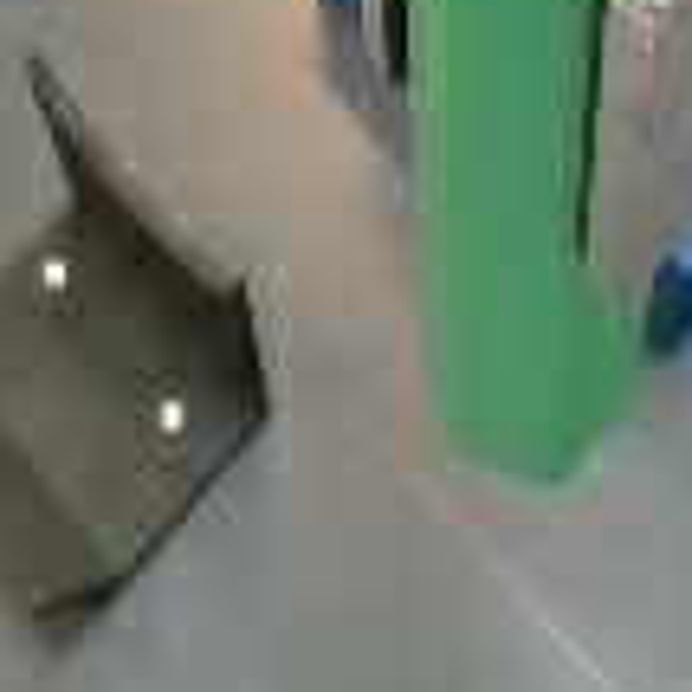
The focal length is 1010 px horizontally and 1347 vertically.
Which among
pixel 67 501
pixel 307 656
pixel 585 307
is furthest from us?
pixel 67 501

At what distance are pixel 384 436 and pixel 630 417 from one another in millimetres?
102

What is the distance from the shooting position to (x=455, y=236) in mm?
144

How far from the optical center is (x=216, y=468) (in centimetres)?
40.9

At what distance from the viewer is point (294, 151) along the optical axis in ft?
1.554

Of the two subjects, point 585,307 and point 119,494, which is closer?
point 585,307

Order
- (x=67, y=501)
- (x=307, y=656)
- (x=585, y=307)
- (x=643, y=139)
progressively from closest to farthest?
1. (x=643, y=139)
2. (x=585, y=307)
3. (x=307, y=656)
4. (x=67, y=501)

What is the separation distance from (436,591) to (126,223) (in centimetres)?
16.3

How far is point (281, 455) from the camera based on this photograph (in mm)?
414

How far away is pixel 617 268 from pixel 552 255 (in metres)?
0.015

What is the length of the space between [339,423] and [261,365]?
1.55 inches

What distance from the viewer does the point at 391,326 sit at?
434 mm

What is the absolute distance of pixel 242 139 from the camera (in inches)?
18.83

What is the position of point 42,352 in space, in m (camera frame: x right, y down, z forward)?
(-0.123, 0.002, 0.433)

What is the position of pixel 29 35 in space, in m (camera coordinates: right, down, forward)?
(-0.152, -0.114, 0.511)

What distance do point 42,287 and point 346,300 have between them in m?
0.128

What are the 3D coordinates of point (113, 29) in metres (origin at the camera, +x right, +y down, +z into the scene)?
(-0.112, -0.117, 0.510)

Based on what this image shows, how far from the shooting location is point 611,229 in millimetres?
124

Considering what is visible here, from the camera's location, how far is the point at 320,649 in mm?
382

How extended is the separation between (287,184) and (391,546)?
0.141 metres

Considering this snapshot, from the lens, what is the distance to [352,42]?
0.497 metres
